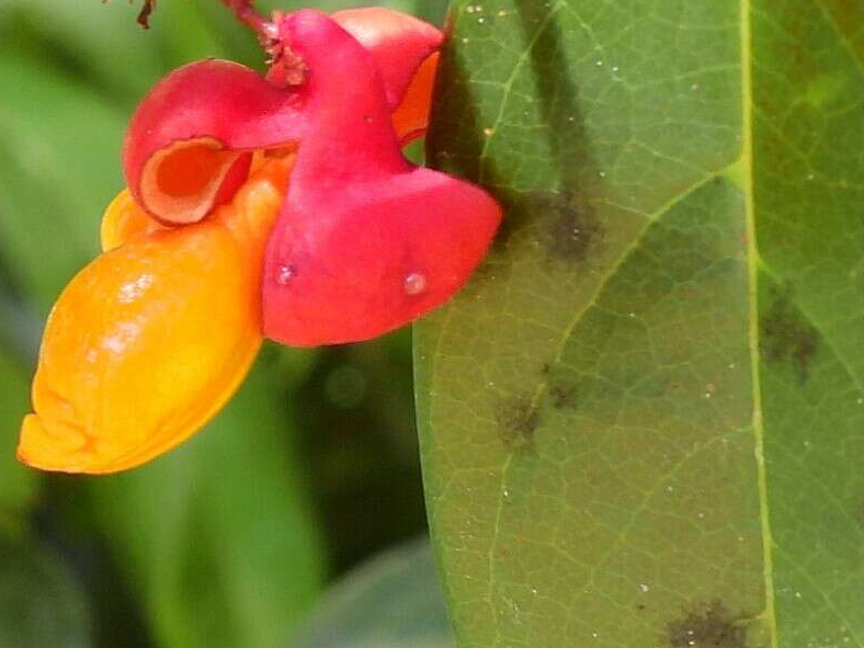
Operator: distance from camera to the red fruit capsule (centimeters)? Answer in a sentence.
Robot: The estimated depth of the red fruit capsule from the camera is 14.6 centimeters.
